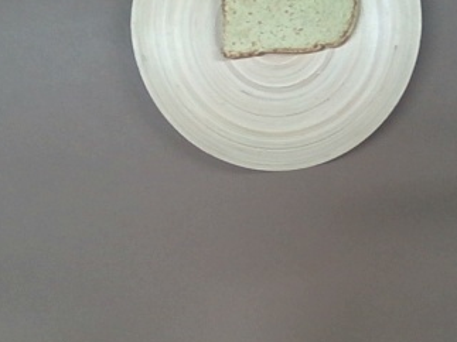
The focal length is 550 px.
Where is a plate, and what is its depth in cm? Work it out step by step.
Location: (273, 112)
Endpoints: (132, 22), (420, 22)
Size in the image = 420 − 132 = 288 px
Physical size ≈ 30.3 cm
Depth = focal length × physical size / size in the image = 550 × 30.3 / 288 = 57.9 cm
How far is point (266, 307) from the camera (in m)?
0.676
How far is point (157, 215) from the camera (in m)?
0.659
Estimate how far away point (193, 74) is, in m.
0.603
